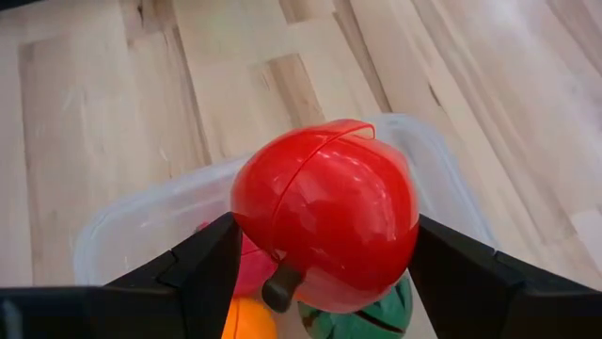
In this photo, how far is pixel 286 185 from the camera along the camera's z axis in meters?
0.081

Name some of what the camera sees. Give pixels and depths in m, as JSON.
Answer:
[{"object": "red fruit", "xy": [324, 212], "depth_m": 0.077}]

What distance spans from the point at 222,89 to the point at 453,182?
19.0 centimetres

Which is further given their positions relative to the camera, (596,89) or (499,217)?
(596,89)

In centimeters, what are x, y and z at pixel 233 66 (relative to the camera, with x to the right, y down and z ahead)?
(-5.7, -9.0, 25.8)

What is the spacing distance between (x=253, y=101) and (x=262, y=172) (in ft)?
0.569

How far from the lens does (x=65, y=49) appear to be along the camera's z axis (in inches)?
10.43

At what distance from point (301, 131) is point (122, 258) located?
11.4 cm

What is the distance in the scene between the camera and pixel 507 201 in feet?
0.725

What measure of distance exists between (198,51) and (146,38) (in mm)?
50

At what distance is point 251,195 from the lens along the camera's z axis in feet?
0.283

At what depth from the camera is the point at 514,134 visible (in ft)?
0.775

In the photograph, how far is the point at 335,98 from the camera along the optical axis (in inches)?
9.75

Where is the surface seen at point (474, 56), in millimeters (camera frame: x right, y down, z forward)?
(149, -98, 257)

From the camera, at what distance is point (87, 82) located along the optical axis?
255 millimetres

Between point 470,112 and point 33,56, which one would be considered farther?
point 33,56

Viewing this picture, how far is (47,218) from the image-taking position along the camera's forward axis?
0.725 feet

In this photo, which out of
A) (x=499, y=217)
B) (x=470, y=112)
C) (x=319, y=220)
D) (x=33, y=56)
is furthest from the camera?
(x=33, y=56)
